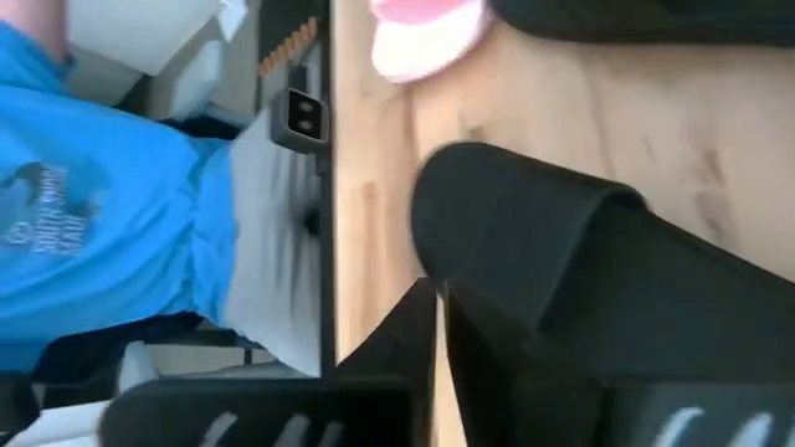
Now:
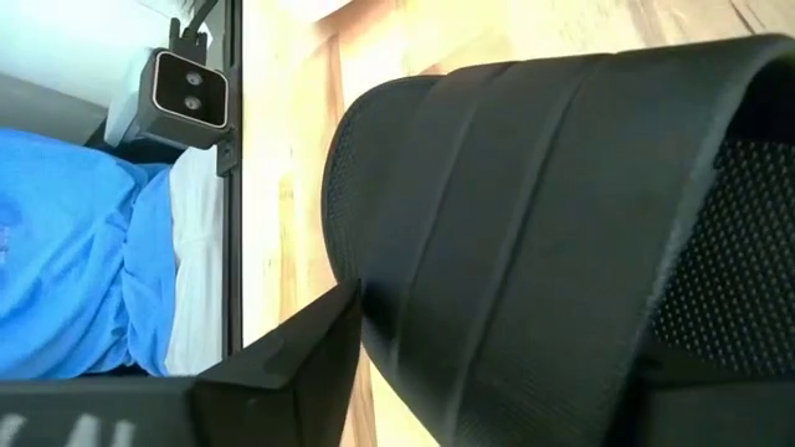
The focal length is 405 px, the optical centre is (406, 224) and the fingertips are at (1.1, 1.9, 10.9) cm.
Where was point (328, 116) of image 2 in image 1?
[404, 145]
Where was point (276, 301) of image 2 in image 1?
[362, 275]
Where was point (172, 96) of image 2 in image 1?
[293, 120]
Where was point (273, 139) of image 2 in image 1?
[360, 154]
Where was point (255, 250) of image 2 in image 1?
[346, 233]
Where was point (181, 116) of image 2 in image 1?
[302, 135]
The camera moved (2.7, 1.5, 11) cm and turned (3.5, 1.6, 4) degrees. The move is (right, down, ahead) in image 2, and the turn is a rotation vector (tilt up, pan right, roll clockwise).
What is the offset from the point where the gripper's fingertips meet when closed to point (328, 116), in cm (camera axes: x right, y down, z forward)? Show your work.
Same point in image 1: (404, 145)
Lens distortion: small
Corrected for the turn = (404, 145) rotated by (-3.5, -1.6, -4) degrees = (388, 171)
Shift in x = 388 - 328 = 60 px
Pixels from centre = 388 - 406 = -18 px
Depth = (focal length × move right - pixels from centre × move ahead) / shift = (405 × 2.7 - (-18) × 11) / 60 = (1093.5 - (-198)) / 60 = 1291.5 / 60 = 21.5 cm
Right of the camera = (x - centre x) × depth / focal length = (328 - 406) × 21.5 / 405 = -4.1 cm
Down from the camera = (y - centre y) × depth / focal length = (116 - 224) × 21.5 / 405 = -5.7 cm
From the fingertips = (right, down, depth) - fingertips = (-4.1, -5.7, 21.5) - (1.1, 1.9, 10.9) = (-5.2, -7.6, 10.6) cm
Between the fingers? no
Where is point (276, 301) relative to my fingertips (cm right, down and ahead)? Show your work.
Same point in image 1: (362, 275)
Lens distortion: small
Corrected for the turn = (362, 275) rotated by (-3.5, -1.6, -4) degrees = (355, 304)
Shift in x = 355 - 276 = 79 px
Pixels from centre = 355 - 406 = -51 px
Depth = (focal length × move right - pixels from centre × move ahead) / shift = (405 × 2.7 - (-51) × 11) / 79 = (1093.5 - (-561)) / 79 = 1654.5 / 79 = 20.9 cm
Right of the camera = (x - centre x) × depth / focal length = (276 - 406) × 20.9 / 405 = -6.7 cm
Down from the camera = (y - centre y) × depth / focal length = (301 - 224) × 20.9 / 405 = 4.0 cm
From the fingertips = (right, down, depth) - fingertips = (-6.7, 4.0, 20.9) - (1.1, 1.9, 10.9) = (-7.8, 2.1, 10.0) cm
Between the fingers? no
